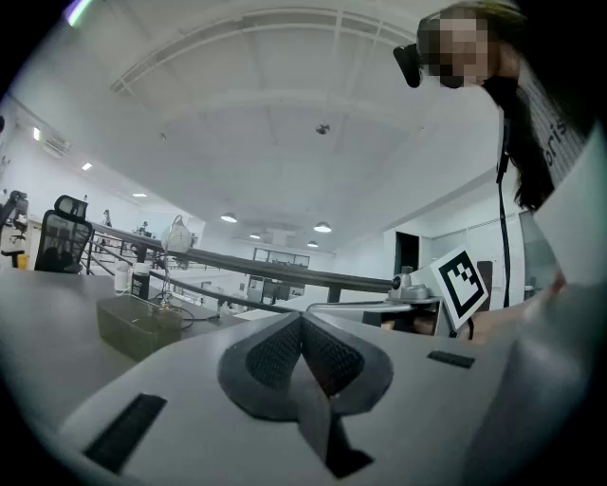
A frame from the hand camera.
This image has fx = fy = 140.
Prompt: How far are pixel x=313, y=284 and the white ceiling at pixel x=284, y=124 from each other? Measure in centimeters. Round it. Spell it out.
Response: Two hundred ninety-nine centimetres

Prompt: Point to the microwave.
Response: No microwave visible

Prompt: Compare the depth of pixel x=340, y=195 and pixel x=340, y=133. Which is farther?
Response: Pixel x=340, y=195

